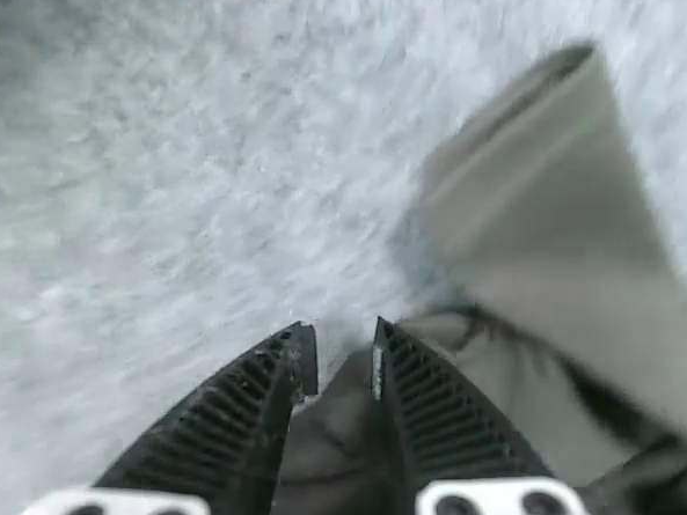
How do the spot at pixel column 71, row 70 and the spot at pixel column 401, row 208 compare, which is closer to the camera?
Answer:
spot at pixel column 71, row 70
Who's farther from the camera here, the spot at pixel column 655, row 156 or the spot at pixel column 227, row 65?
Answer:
spot at pixel column 655, row 156
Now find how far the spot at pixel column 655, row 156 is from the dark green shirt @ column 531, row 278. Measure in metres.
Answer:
0.052
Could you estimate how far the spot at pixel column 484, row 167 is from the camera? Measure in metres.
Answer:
0.132
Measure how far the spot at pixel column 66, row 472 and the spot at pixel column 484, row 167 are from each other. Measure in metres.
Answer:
0.129
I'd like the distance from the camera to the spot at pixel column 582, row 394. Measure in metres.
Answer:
0.144
